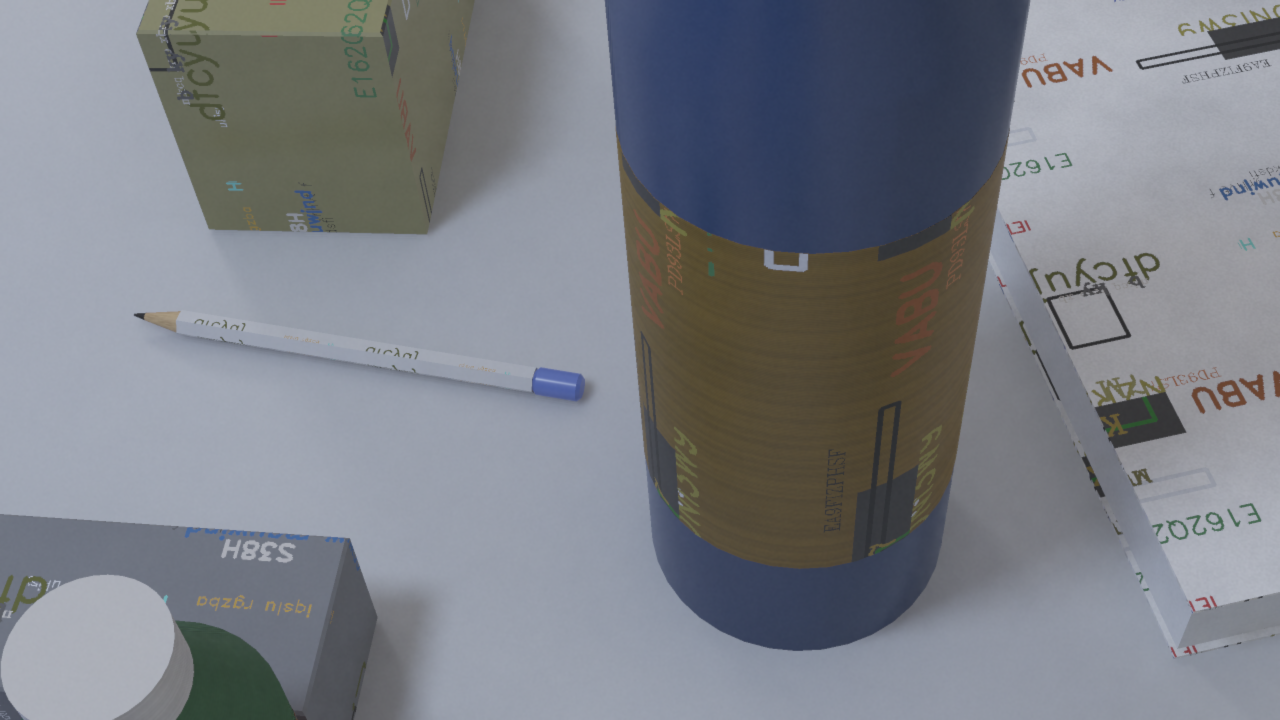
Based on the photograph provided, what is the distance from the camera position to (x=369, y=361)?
19.11 inches

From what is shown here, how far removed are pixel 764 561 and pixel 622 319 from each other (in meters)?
0.12

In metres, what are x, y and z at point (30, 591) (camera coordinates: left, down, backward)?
(0.143, 0.054, -0.404)

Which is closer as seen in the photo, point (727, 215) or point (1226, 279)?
point (727, 215)

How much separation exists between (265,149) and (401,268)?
0.05m

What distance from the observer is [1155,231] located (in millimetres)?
475

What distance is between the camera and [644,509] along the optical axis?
0.46 meters

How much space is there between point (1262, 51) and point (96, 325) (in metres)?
0.36

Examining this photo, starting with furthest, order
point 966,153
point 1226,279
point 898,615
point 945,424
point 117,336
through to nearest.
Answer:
point 117,336 > point 1226,279 > point 898,615 > point 945,424 > point 966,153

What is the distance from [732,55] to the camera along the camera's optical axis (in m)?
0.28

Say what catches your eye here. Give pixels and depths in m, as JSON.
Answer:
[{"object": "pencil", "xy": [373, 353], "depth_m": 0.484}]

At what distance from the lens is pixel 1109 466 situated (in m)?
0.44

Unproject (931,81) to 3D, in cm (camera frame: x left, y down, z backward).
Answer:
(-4.8, -4.6, -28.2)

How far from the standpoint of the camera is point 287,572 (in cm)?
40.3

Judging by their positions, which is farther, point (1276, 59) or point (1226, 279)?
point (1276, 59)

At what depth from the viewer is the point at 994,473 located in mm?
457

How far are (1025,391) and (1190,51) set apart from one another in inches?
4.96

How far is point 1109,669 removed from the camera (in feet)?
1.38
